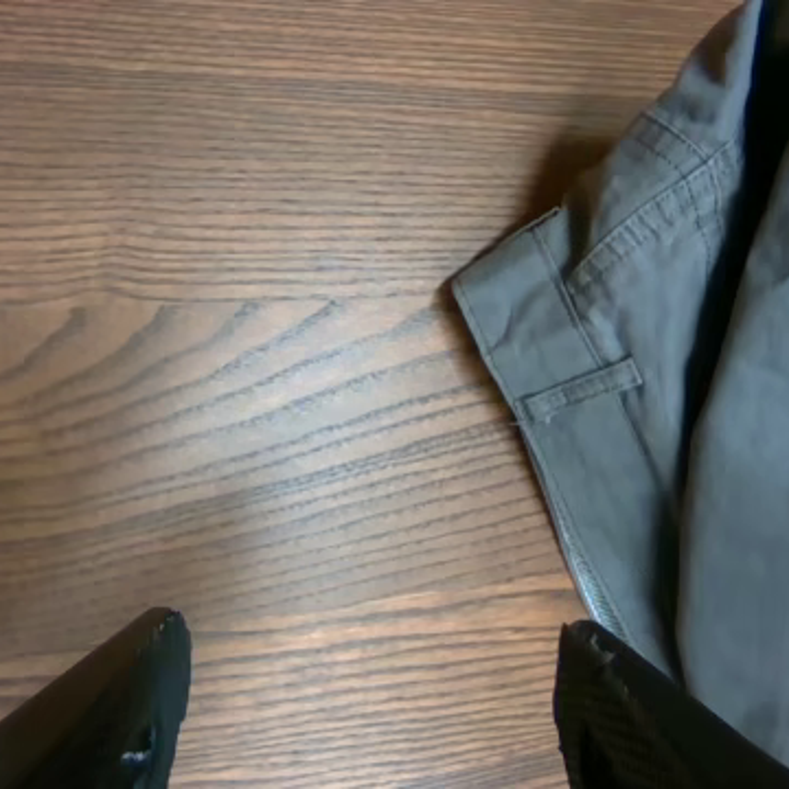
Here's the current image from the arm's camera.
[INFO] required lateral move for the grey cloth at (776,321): right
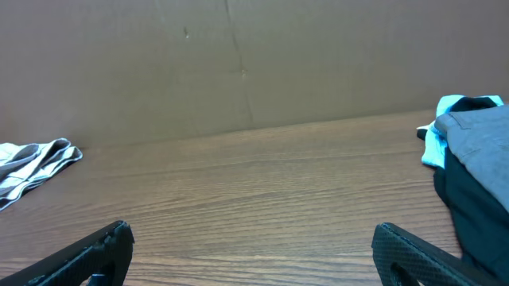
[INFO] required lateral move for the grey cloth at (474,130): right
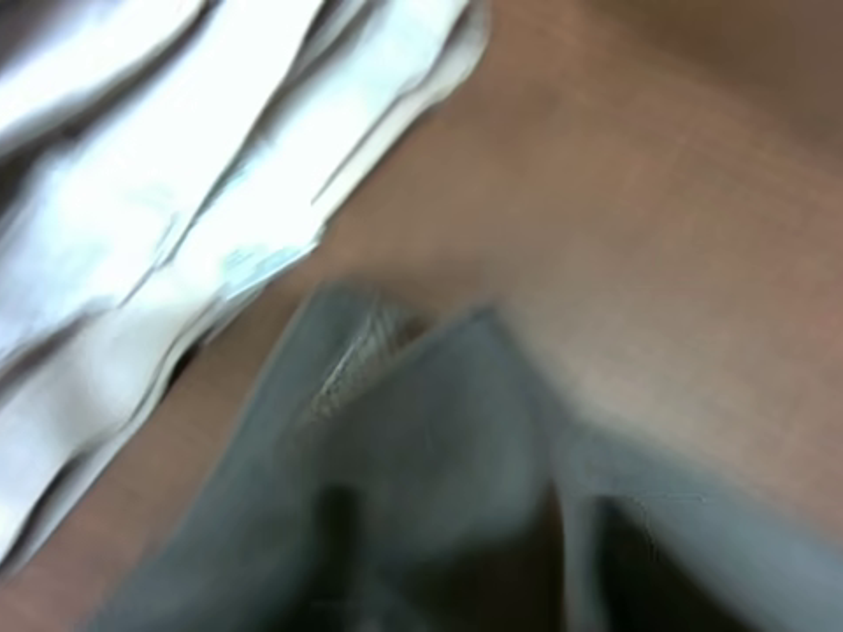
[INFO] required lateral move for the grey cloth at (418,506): left
